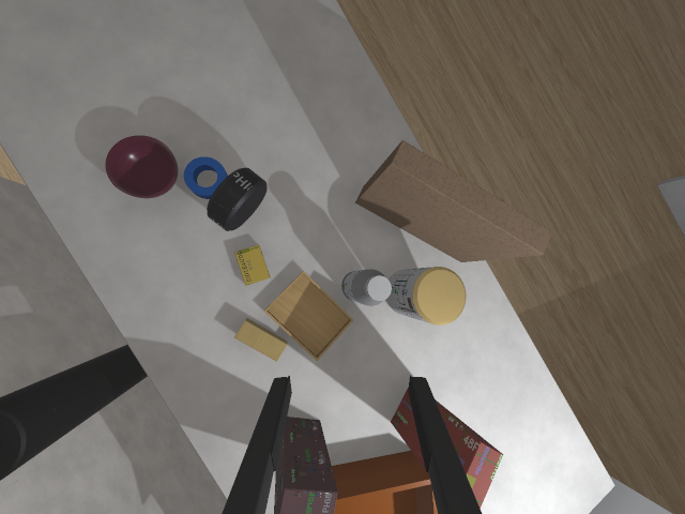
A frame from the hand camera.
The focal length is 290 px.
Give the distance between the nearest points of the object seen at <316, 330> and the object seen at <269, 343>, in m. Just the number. 0.010
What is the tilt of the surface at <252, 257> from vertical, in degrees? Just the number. 90
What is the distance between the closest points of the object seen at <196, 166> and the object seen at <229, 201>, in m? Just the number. 0.017
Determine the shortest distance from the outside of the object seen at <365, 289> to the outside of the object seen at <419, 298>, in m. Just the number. 0.022
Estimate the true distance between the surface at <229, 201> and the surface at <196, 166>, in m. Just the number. 0.107
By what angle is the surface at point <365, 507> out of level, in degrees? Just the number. 0
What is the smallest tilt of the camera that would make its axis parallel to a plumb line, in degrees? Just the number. 12
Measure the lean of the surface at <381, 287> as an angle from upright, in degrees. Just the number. 90
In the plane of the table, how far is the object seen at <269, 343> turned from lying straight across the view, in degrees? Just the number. 31
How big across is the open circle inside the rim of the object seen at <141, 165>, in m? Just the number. 0.080
